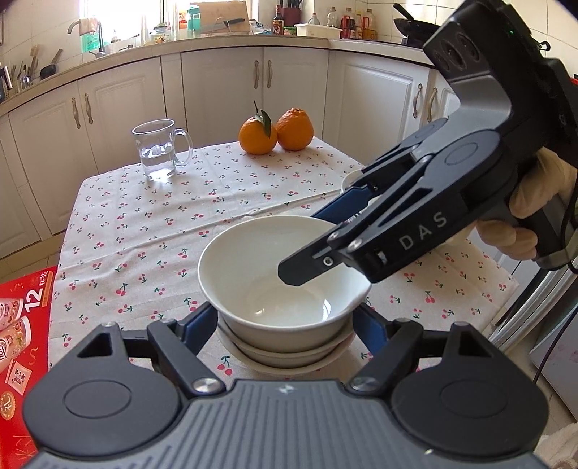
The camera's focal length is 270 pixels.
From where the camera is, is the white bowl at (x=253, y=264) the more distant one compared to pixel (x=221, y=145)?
No.
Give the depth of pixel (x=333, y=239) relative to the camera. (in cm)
That's 12.3 centimetres.
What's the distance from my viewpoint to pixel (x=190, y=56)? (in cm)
About 87.9 centimetres from the camera.
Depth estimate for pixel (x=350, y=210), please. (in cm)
About 20.5 centimetres from the camera.
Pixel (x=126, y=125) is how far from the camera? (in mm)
Close to 925 millimetres.
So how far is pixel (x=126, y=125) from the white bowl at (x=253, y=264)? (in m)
1.116 metres
